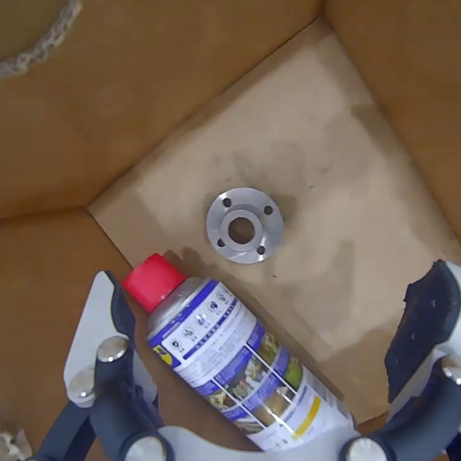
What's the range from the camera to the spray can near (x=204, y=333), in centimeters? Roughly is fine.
Depth: 18 centimeters.
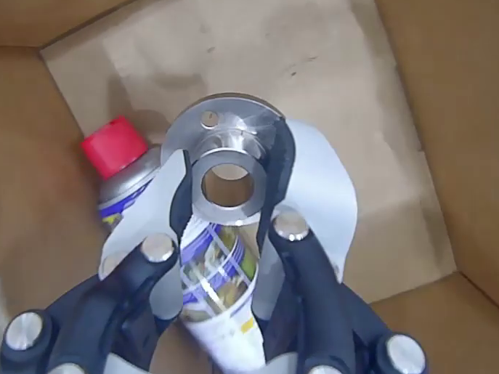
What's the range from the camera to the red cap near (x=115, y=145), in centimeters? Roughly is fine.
Depth: 20 centimeters.
